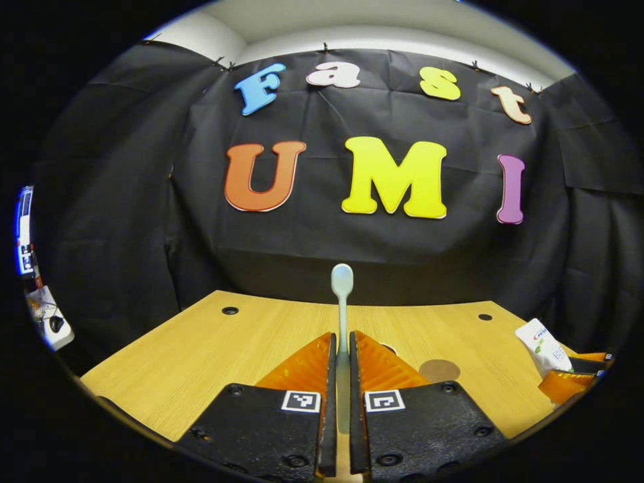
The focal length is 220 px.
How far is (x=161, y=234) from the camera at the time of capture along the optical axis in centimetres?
63.3

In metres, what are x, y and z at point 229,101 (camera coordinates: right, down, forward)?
(-0.420, -0.675, 0.668)

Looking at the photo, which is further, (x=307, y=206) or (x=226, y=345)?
(x=307, y=206)

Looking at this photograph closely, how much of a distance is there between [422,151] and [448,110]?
267 mm

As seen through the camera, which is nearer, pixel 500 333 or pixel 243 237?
pixel 500 333

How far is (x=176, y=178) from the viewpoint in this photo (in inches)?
25.24

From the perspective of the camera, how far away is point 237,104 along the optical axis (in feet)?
2.25

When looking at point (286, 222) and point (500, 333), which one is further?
point (286, 222)

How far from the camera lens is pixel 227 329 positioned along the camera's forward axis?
454 mm

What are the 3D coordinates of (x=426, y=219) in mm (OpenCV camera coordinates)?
(321, -79, 606)

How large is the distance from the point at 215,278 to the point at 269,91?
34.36 inches

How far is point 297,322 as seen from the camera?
0.53 meters

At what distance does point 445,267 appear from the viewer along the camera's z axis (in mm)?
604

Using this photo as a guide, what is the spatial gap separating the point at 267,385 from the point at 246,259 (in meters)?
0.65

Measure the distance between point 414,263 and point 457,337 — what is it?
0.938 feet

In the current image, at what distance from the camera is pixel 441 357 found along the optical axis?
0.35 metres

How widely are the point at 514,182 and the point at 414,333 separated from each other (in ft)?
2.27

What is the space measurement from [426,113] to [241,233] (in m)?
0.81

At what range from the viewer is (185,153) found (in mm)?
635

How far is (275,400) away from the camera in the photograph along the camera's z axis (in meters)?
0.06

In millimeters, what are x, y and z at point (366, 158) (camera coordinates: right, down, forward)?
(137, -303, 632)
